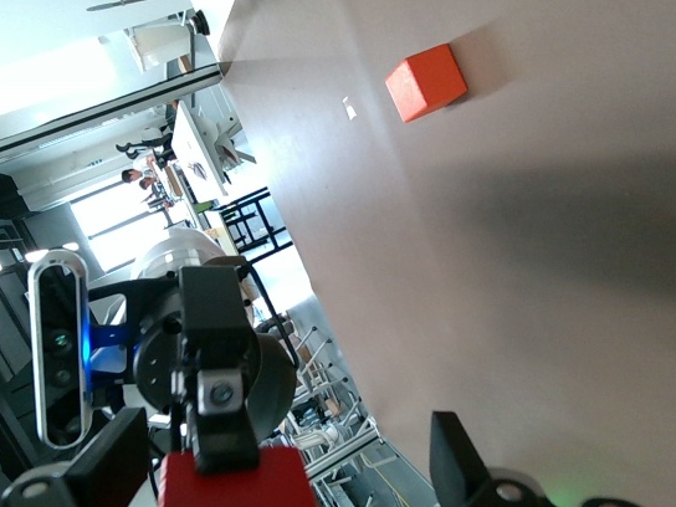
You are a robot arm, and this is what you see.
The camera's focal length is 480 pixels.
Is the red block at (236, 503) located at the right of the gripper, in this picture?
No.

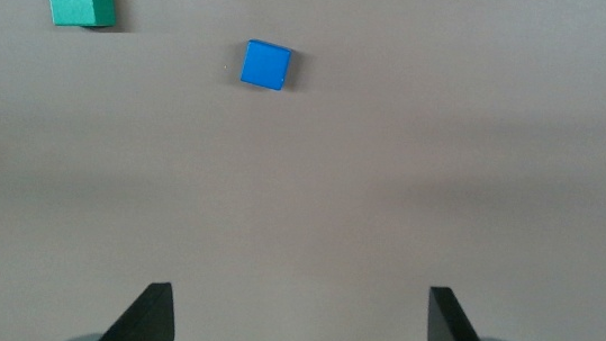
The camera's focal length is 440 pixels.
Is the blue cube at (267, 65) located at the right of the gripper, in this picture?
No.

